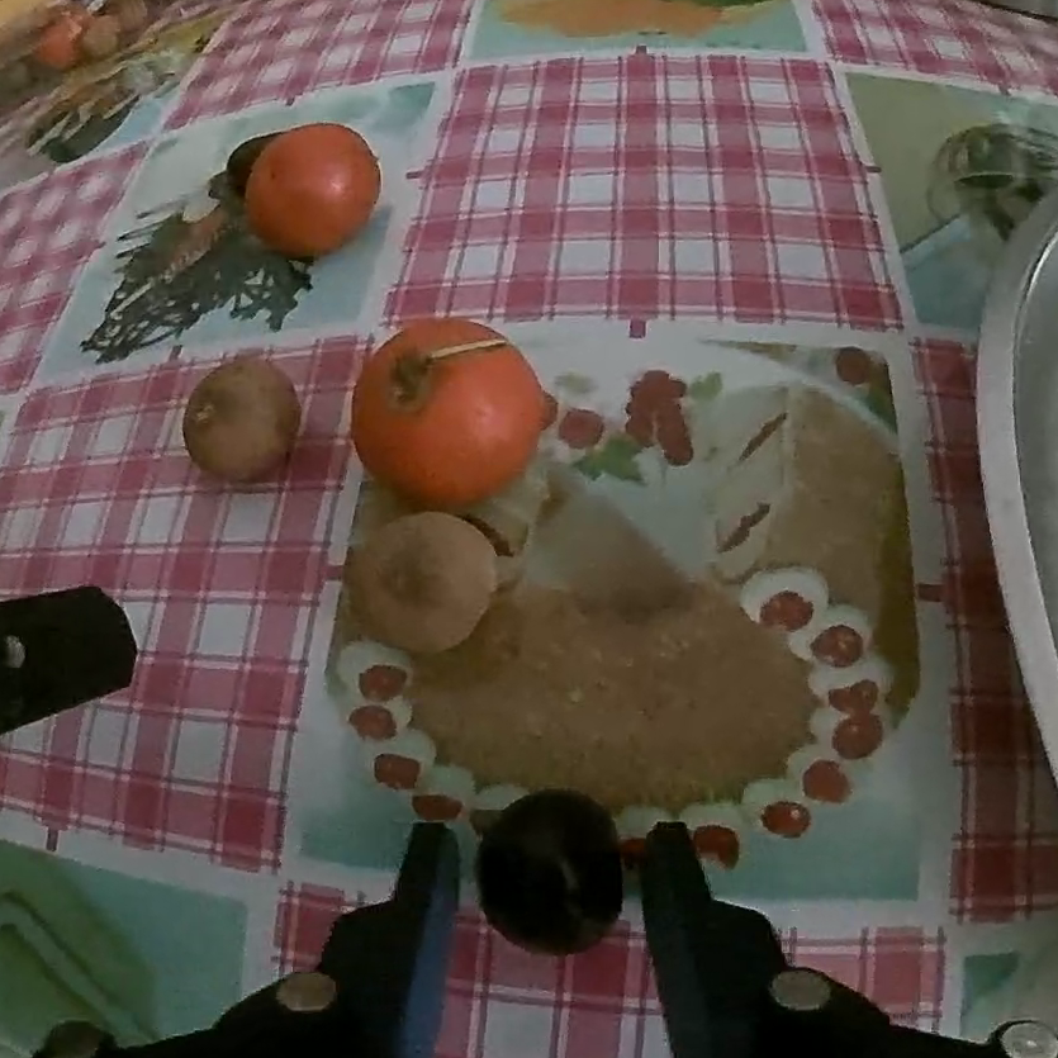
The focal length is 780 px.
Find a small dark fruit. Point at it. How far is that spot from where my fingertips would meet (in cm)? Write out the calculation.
Where the fingertips would meet: at (547, 860), depth ≈ 12.9 cm
Small dark fruit: at (548, 871), depth ≈ 11.2 cm
Forward = object depth - fingertip depth = 11.2 - 12.9 = -1.7 cm
Right of the fingertips ≈ 0.0 cm
Down from the fingertips ≈ -0.3 cm
Distance = sqrt(forward^2 + right^2 + down^2) = sqrt((-1.7)^2 + 0.0^2 + (-0.3)^2) = 1.7 cm
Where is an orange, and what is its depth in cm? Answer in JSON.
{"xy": [316, 184], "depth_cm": 16.2}
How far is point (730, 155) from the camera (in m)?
0.176
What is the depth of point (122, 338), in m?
0.191
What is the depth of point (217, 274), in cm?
19.2
